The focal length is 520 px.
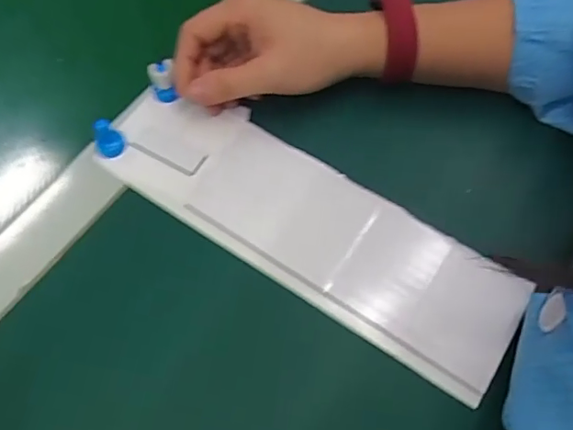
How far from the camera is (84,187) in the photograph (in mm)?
323

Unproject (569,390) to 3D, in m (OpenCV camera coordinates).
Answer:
(0.113, 0.070, 0.207)

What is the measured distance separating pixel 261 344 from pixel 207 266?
5.3 centimetres

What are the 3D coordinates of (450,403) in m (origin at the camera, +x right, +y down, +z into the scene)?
(0.084, 0.097, 0.267)

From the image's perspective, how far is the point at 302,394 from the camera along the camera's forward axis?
28.2cm

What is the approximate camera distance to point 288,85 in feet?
1.065

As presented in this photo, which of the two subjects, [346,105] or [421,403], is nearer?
[421,403]

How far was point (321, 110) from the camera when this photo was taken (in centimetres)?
34.5

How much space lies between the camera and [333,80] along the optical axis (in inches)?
12.95

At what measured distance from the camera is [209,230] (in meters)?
0.306

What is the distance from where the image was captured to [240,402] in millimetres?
280

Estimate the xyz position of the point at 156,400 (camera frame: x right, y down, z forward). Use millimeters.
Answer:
(-69, 98, 275)

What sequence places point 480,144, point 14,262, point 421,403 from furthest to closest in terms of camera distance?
point 480,144 → point 14,262 → point 421,403

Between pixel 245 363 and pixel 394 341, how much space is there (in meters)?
0.083

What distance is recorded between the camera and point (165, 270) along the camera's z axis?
0.972 feet

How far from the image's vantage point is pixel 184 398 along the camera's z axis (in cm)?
27.7

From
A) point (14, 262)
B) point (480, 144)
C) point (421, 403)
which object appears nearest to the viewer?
point (421, 403)

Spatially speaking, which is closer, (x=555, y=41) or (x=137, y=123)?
(x=555, y=41)

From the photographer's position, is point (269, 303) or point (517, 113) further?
point (517, 113)

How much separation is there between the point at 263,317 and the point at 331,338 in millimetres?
40

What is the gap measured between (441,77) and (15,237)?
28.9cm

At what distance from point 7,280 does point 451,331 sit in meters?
0.251

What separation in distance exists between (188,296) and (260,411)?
0.242 ft
